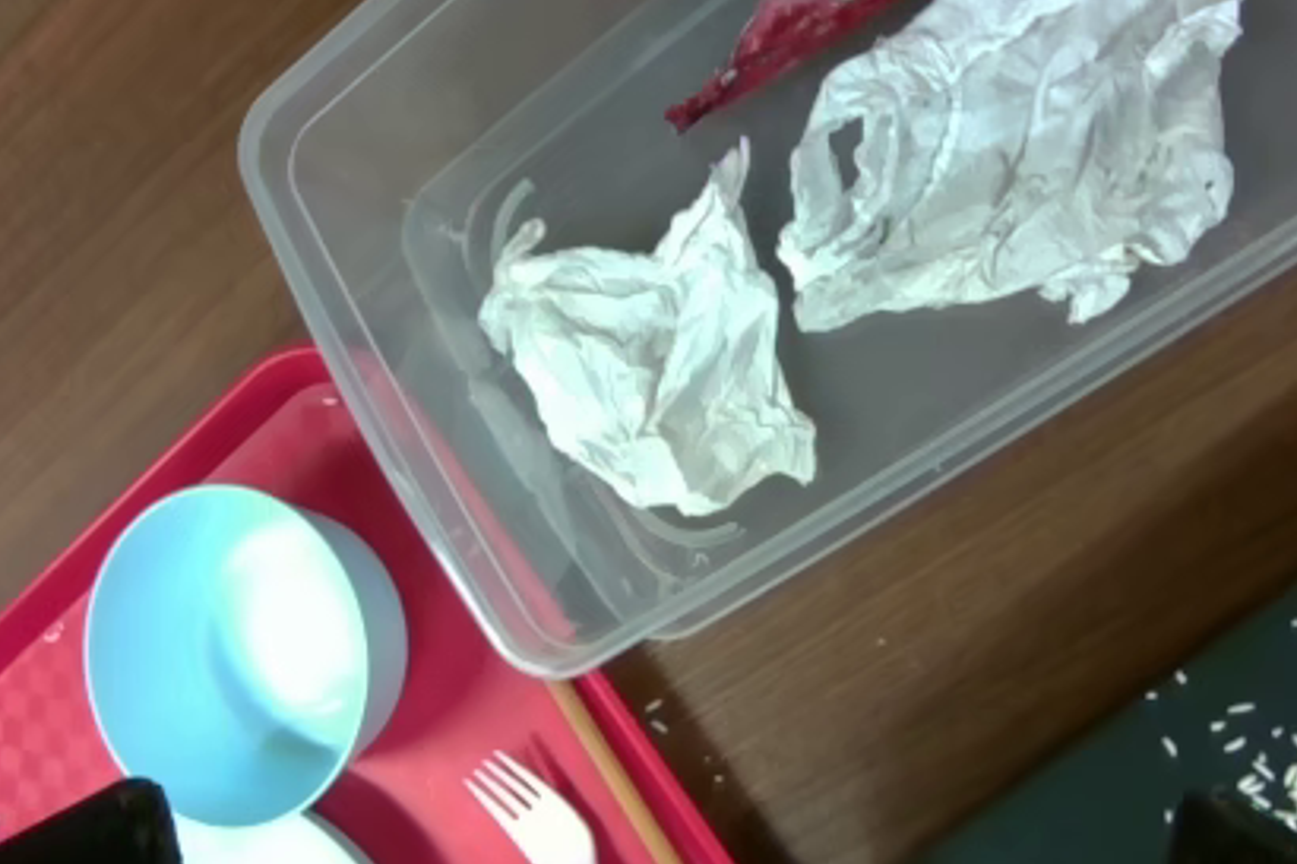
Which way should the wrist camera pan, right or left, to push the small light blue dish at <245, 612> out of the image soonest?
right
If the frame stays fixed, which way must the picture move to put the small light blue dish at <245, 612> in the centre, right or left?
right
